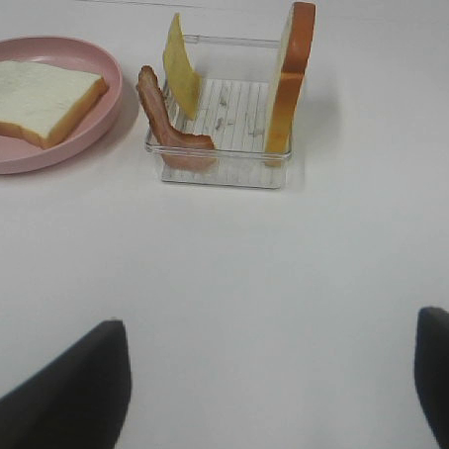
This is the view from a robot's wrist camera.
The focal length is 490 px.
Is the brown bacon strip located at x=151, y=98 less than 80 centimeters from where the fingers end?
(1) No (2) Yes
(2)
